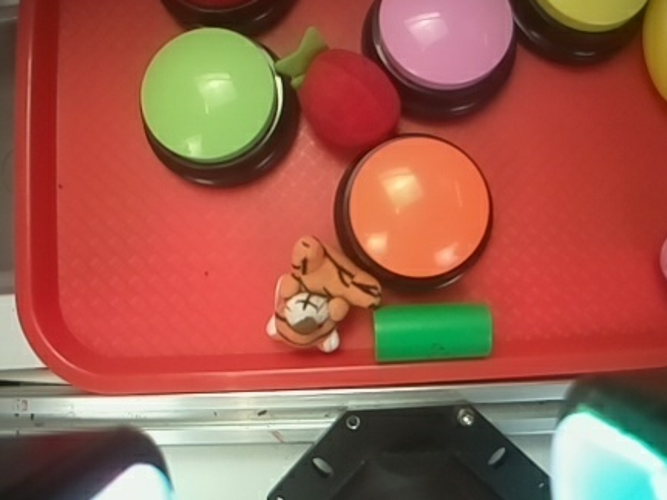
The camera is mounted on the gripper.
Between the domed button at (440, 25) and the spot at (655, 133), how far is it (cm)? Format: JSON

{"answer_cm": 14.7}

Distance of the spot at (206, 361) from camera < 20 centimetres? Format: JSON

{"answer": false}

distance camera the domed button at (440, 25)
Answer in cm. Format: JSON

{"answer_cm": 27.2}

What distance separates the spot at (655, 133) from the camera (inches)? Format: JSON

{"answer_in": 11.5}

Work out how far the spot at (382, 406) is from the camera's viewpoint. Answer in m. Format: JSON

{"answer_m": 0.281}

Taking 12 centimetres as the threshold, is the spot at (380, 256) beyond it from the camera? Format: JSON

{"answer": true}

